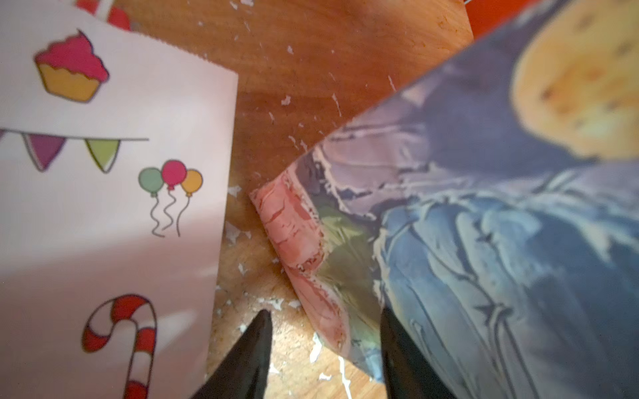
Tell me how far into the scene the point at (506,366) sits, measured from the camera. I need it in inches. Answer: 2.4 in or so.
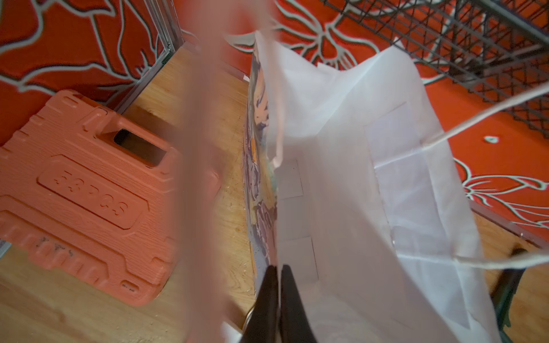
Tell me how far into the scene the point at (463,100) sits, measured from the camera. I need it in inches. Answer: 11.4 in or so.
